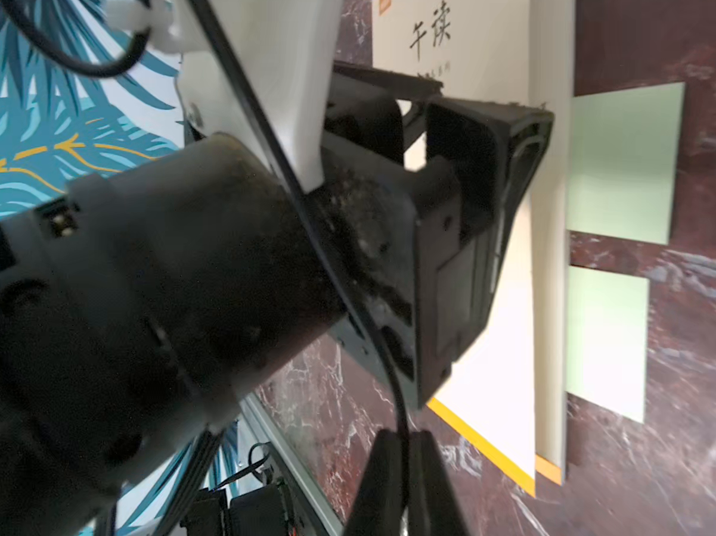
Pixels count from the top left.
Query: Is the pale green paper sticky note at <625, 125>'s width bigger than 3.5 inches? Yes or no?
Result: no
Query: Please report the distance between the lens and the pale green paper sticky note at <625, 125>. In inches, please. A rough figure will do. Don't use digits.
Result: six inches
